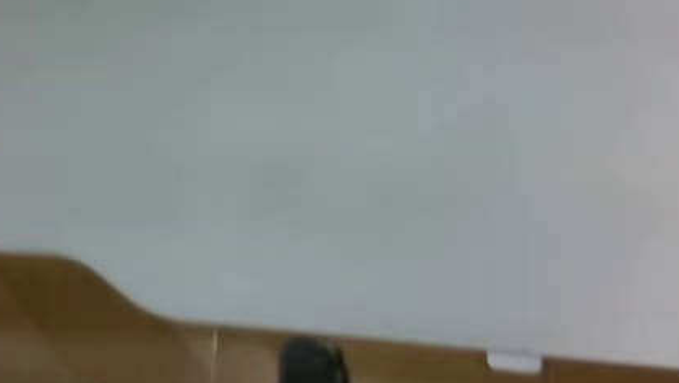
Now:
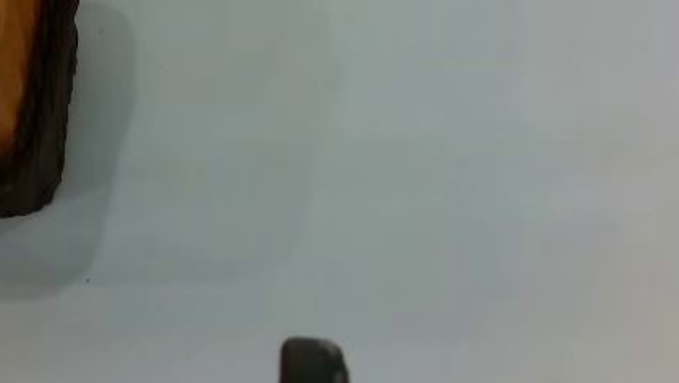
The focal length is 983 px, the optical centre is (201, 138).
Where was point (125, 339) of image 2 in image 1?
[158, 18]
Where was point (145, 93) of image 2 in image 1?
out of view
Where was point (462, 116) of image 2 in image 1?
out of view
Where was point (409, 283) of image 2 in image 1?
out of view
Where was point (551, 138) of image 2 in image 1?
out of view
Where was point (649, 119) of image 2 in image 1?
out of view
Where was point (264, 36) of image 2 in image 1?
out of view
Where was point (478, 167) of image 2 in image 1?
out of view
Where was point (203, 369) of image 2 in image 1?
[240, 59]
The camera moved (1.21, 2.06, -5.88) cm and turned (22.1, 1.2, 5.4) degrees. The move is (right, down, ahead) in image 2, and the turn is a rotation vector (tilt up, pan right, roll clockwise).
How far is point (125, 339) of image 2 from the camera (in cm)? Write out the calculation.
In image 1: (158, 18)
Lens distortion: small
Without the rotation = (158, 18) rotated by (-22.1, -1.2, -5.4) degrees = (143, 409)
Parallax in y = 409 - 339 = 70 px
Pixels from centre = 409 - 138 = 271 px
Depth = (focal length × move down - pixels from centre × move ahead) / parallax = (983 × 2.06 - 271 × (-5.88)) / 70 = (2024.98 - (-1593.48)) / 70 = 3618.46 / 70 = 51.7 cm
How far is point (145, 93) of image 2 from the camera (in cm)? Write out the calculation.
In image 1: out of view, so can't triangulate
Depth by eye ≈ 58.1 cm
